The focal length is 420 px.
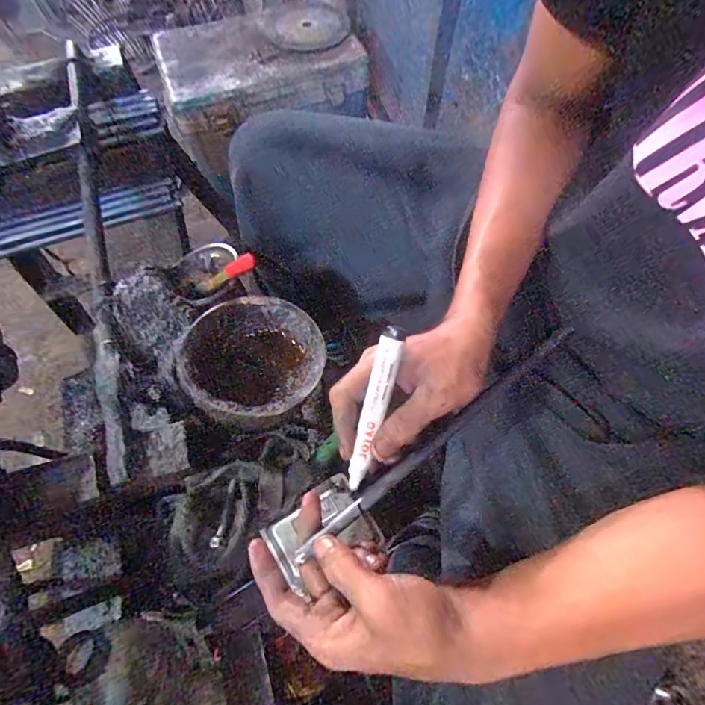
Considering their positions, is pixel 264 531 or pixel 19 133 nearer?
pixel 264 531

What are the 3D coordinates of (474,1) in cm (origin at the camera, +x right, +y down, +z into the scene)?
(21.4, -61.6, 73.1)

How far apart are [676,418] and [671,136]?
0.20 meters

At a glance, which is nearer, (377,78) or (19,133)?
(19,133)

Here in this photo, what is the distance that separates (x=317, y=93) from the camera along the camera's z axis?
1.00 m

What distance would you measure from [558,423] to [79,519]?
1.242 ft

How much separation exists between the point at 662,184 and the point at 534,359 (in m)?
0.17

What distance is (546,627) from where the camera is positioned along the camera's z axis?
0.25m

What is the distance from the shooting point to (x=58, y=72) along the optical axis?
496 mm

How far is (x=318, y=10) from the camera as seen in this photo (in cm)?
103.9

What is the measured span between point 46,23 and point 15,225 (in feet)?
5.92

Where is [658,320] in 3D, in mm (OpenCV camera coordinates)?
(235, -25, 321)

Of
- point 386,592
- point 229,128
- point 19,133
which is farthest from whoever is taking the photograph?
point 229,128

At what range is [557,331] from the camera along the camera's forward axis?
36.2cm

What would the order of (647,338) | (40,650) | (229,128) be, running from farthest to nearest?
1. (229,128)
2. (647,338)
3. (40,650)

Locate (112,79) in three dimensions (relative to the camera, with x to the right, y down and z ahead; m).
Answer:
(-0.289, -0.328, 0.501)

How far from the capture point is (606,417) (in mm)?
330

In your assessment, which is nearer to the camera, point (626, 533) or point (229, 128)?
point (626, 533)

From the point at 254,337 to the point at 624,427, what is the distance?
328 millimetres

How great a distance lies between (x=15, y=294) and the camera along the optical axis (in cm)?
119.8

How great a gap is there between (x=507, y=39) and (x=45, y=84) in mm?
690

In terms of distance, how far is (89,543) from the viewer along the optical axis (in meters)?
0.30

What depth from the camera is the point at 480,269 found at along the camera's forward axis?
33.2 cm
